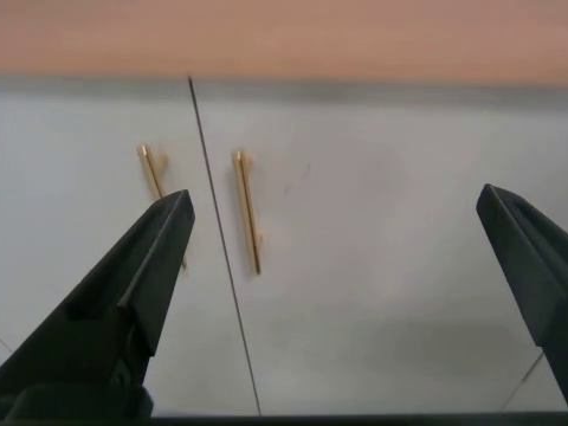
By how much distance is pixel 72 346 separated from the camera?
0.242ft

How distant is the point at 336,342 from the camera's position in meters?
0.57

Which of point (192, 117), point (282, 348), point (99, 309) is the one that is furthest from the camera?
point (282, 348)

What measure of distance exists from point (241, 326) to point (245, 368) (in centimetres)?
14.6

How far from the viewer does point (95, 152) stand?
1.187ft

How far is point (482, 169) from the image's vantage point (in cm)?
33.1

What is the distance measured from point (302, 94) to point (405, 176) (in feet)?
0.40

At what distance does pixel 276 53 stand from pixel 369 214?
18.2 cm

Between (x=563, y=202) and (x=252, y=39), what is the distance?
12.55 inches

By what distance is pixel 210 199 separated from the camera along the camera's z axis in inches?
15.34

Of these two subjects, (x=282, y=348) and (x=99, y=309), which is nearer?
(x=99, y=309)

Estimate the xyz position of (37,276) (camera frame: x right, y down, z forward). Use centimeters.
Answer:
(-31.6, 8.2, 51.2)

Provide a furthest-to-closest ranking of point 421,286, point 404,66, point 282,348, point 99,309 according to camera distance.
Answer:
point 282,348 → point 421,286 → point 404,66 → point 99,309

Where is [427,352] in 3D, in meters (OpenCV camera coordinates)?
(0.220, 0.212, 0.569)

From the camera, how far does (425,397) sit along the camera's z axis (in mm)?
691

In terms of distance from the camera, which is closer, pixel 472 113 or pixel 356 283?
pixel 472 113

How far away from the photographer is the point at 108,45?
28.7 cm

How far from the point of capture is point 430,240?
0.40 metres

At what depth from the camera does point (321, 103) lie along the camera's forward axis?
11.98 inches

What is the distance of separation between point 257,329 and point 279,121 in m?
0.35

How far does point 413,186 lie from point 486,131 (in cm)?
7.8

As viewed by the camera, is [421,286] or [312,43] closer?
[312,43]

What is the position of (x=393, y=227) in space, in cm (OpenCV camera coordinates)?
(11.4, 1.5, 39.2)
